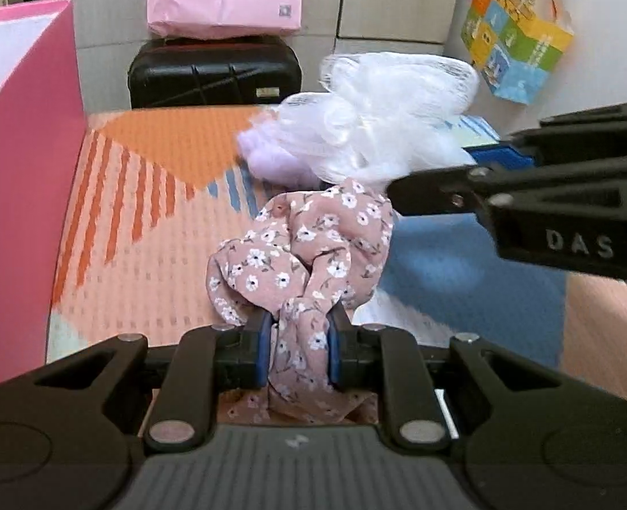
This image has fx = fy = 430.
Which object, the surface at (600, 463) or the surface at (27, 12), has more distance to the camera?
The surface at (27, 12)
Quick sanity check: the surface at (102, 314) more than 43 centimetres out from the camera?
No
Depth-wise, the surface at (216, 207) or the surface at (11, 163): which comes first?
The surface at (11, 163)
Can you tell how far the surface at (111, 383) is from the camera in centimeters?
7.3 centimetres
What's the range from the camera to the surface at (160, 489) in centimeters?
4.7 centimetres
